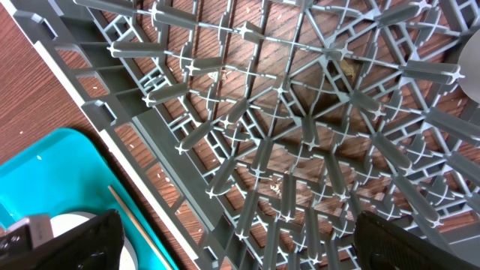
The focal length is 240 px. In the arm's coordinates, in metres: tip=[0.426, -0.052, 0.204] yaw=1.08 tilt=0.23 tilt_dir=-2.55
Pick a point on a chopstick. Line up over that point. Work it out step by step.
Chopstick: at (132, 217)
Spot straight below the gripper: (273, 112)
Gap right in the image: about -0.215 m
Gap up in the image: about -0.186 m
Image right, in the arm's axes = (cos(yaw), sin(yaw)) = (cos(1.08), sin(1.08)) = (0.471, 0.882)
Image up, in the arm's axes = (-sin(yaw), cos(yaw)) = (-0.882, 0.471)
Move = gap right * image right + gap up * image up = -0.215 * (0.471, 0.882) + (-0.186) * (-0.882, 0.471) = (0.063, -0.277) m
New position = tip + move = (0.426, -0.052) + (0.063, -0.277) = (0.489, -0.329) m
Length of the move = sqrt(0.063^2 + (-0.277)^2) = 0.284 m
Already lined up (within 0.02 m)? 0.284 >= 0.02, so no
